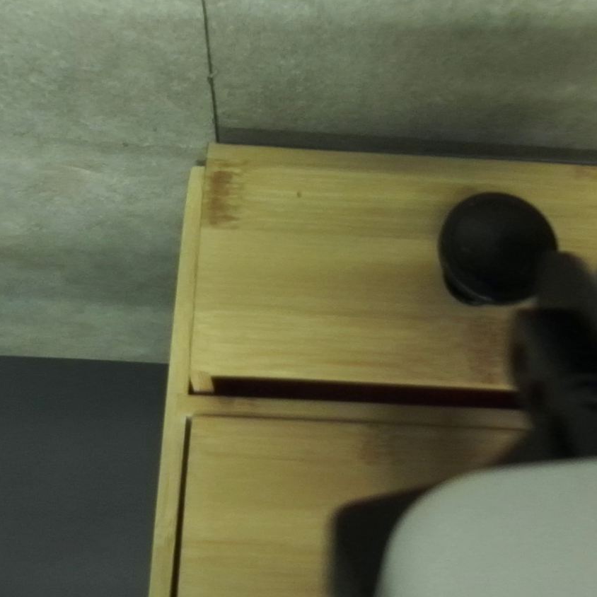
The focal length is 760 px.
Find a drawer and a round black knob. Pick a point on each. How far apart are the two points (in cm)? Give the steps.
Drawer: at (322, 278), depth ≈ 21.9 cm
Round black knob: at (498, 246), depth ≈ 20.2 cm
Gap across the image ≈ 4.7 cm
Depth gap = 21.9 - 20.2 = 1.7 cm
Total distance = √(gap across the image² + depth gap²) = √(4.7² + 1.7²) = 5.0 cm
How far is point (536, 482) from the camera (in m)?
0.079
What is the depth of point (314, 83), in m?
0.209
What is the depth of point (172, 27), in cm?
18.7
